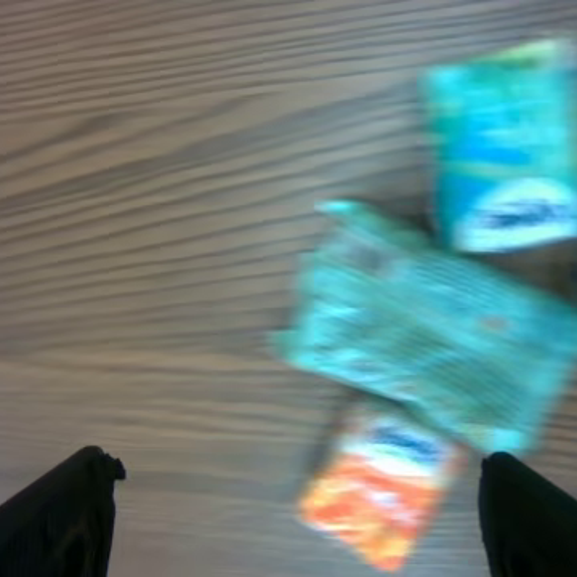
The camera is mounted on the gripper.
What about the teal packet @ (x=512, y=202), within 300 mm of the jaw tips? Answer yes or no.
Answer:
yes
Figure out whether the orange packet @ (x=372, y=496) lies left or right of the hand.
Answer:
right
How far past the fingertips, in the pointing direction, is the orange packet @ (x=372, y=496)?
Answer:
101 mm
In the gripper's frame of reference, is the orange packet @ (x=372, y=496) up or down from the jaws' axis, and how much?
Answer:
down 111 mm
